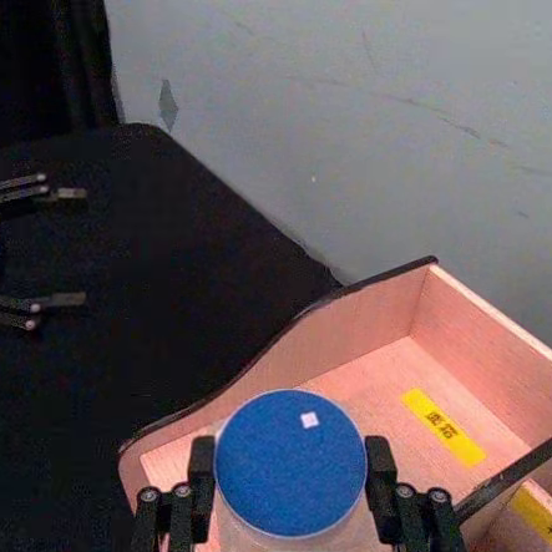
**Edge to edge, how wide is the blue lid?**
The width of the blue lid is 4.6 cm.

